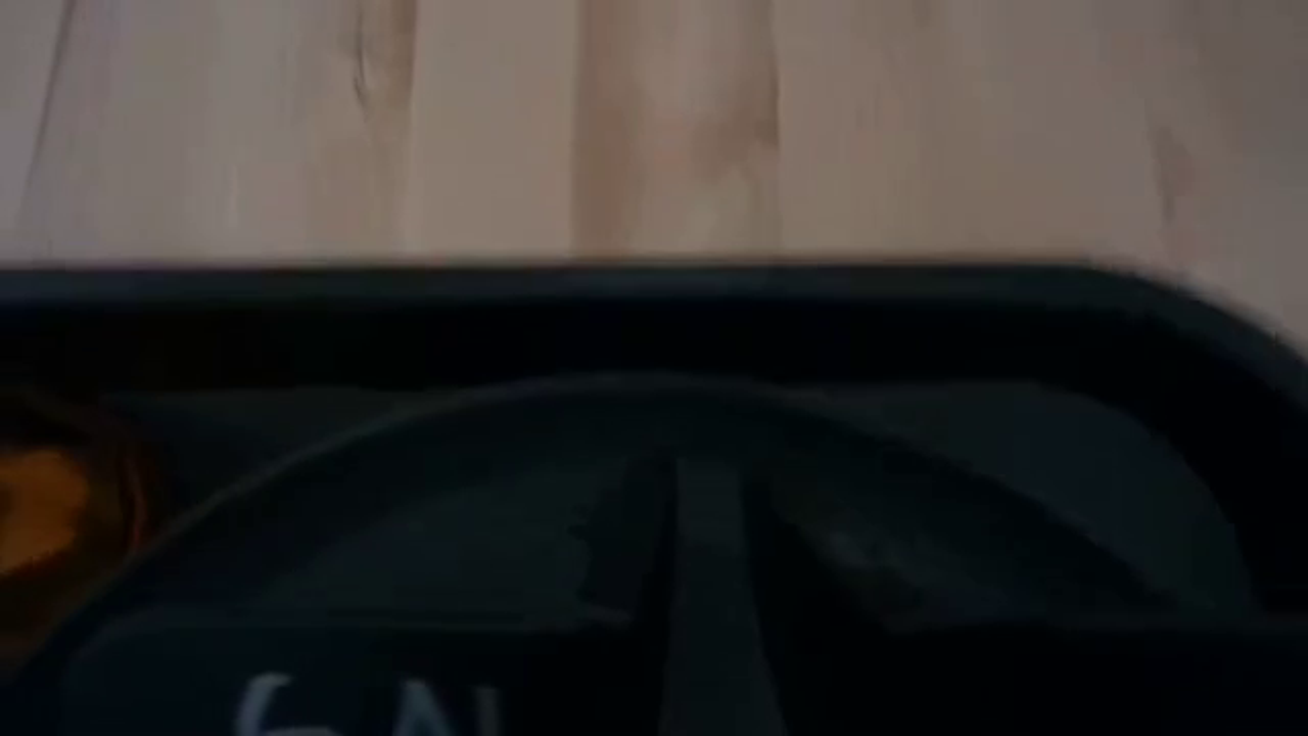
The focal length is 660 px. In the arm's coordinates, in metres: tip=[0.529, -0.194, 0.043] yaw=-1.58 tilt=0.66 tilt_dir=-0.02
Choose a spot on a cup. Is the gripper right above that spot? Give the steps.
Cup: pixel (41, 510)
Going straight down, the gripper lands at: (707, 510)
Gap right in the picture ≈ -0.135 m
Gap up in the picture ≈ 0.000 m
Picture right, in the arm's axes = (cos(yaw), sin(yaw)) = (cos(-1.58), sin(-1.58)) = (-0.009, -1.000)
Picture up, in the arm's axes = (-sin(yaw), cos(yaw)) = (1.000, -0.009)
Move = gap right × picture right + gap up × picture up = -0.135 × (-0.009, -1.000) + 0.000 × (1.000, -0.009) = (0.001, 0.135) m
Target = tip + move = (0.529, -0.194) + (0.001, 0.135) = (0.530, -0.059) m
Length of the move = √(0.001² + 0.135²) = 0.135 m
Lined up (within 0.02 m)? 0.135 ≥ 0.02, so no
